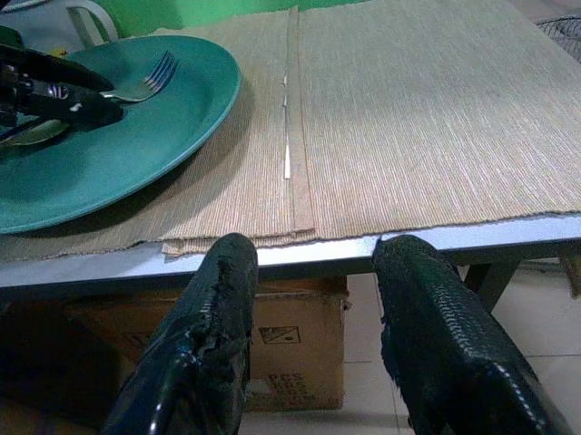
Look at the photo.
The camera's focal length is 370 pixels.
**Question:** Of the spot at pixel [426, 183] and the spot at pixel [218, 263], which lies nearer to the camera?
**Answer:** The spot at pixel [218, 263].

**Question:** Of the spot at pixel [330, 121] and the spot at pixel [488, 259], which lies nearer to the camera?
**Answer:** The spot at pixel [488, 259].

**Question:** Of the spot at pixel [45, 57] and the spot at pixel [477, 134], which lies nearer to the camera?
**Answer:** The spot at pixel [477, 134].

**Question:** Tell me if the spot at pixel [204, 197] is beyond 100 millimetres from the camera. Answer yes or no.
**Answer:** Yes.

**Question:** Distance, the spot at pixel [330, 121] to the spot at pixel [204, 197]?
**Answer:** Approximately 107 millimetres.

